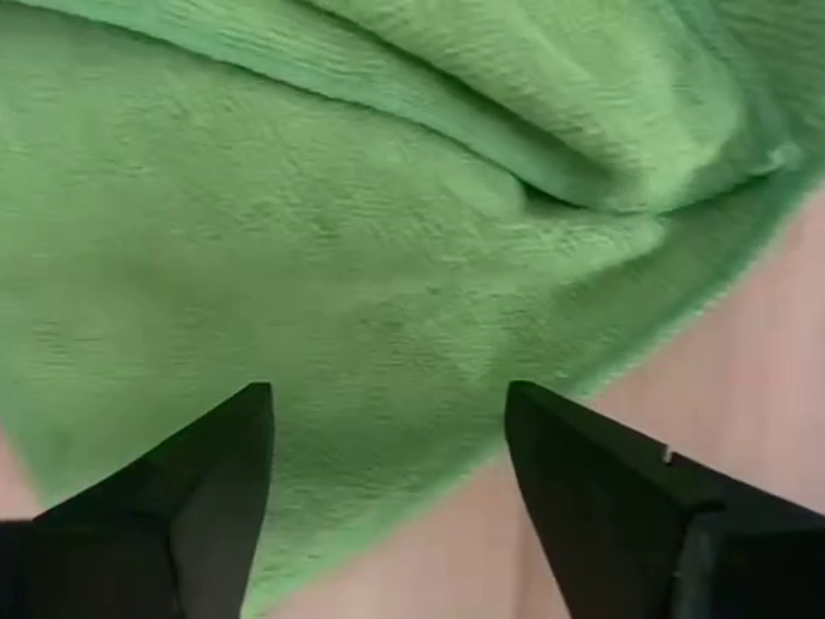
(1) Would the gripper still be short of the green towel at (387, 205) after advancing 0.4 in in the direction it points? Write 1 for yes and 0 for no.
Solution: 1
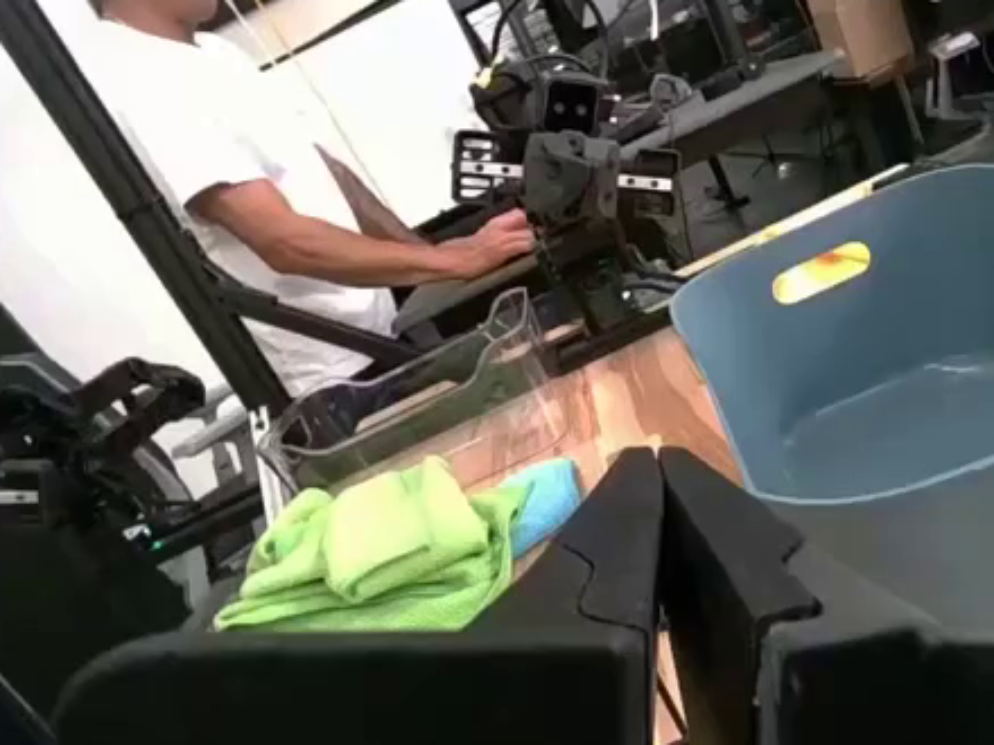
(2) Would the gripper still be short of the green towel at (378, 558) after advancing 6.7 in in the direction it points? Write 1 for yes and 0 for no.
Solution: 1
